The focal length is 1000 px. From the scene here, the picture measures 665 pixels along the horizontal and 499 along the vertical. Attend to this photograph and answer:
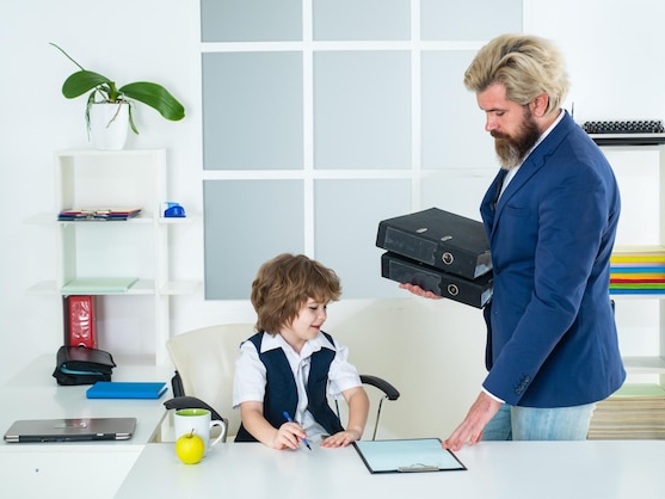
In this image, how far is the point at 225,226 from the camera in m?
4.08

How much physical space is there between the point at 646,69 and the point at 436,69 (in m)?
0.86

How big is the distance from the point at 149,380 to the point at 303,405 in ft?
2.96

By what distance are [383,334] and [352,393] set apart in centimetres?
118

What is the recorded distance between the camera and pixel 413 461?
2351mm

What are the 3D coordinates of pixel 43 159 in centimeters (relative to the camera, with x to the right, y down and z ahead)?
(-117, -37, 405)

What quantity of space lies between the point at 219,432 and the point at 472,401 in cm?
129

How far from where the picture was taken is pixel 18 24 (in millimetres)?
3997

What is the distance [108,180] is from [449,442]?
7.06ft

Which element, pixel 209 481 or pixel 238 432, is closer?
pixel 209 481

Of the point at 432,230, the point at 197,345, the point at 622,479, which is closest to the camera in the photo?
the point at 622,479

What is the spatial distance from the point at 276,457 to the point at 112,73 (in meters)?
2.16

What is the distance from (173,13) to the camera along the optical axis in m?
3.99

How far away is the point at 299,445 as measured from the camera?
247 cm

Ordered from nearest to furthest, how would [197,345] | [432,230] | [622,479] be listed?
[622,479], [432,230], [197,345]

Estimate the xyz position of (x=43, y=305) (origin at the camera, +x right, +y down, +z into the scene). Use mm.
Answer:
(-1191, 229, 4129)

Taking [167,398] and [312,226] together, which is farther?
[312,226]

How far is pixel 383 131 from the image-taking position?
406 centimetres

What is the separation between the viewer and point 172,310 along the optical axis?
4.12 metres

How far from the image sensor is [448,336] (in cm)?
411

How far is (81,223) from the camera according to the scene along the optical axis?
404 cm

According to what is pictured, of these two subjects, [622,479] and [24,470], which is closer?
[622,479]

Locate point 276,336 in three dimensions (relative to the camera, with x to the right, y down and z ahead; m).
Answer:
(-0.16, 0.25, 2.93)
